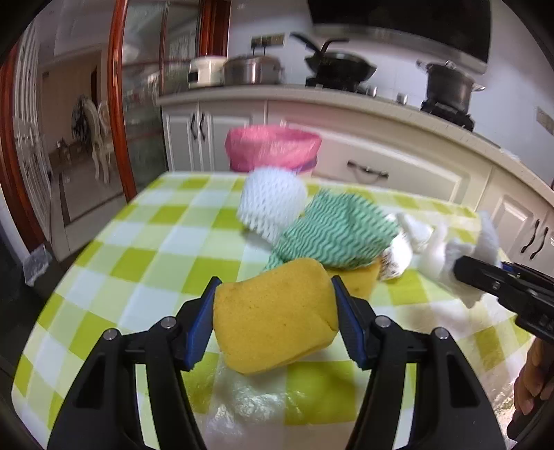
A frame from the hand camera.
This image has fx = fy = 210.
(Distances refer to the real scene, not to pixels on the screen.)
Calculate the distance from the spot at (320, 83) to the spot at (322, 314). 0.872 m
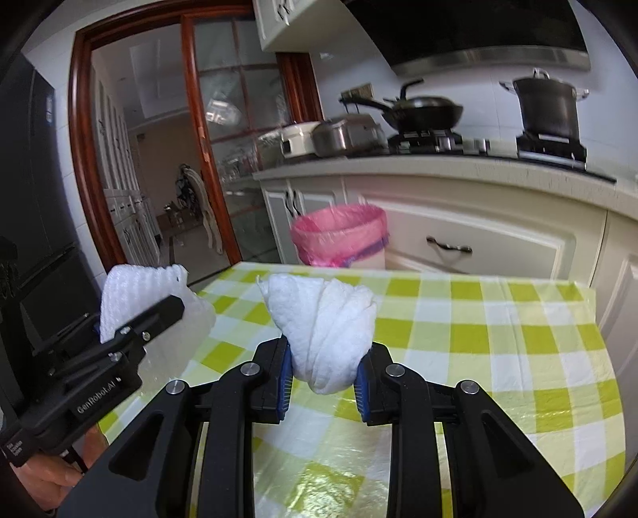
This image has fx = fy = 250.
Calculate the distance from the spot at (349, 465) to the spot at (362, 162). 0.662 m
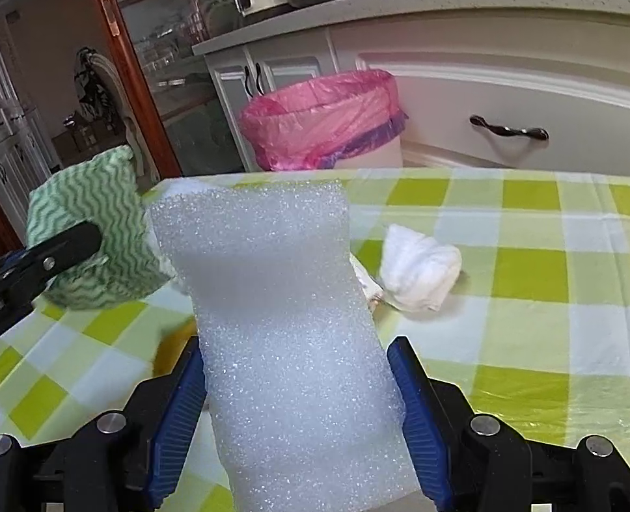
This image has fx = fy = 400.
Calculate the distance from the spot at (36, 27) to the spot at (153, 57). 4.231 m
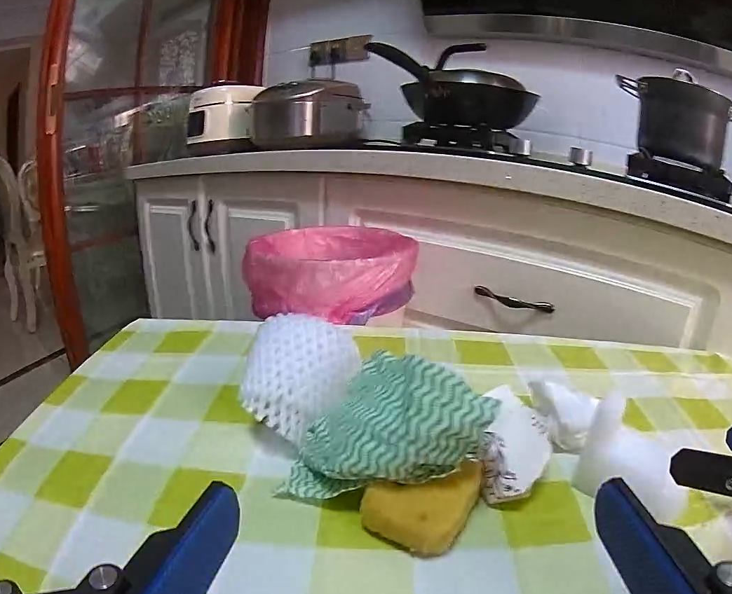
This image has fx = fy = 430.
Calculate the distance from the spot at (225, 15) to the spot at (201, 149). 0.652 m
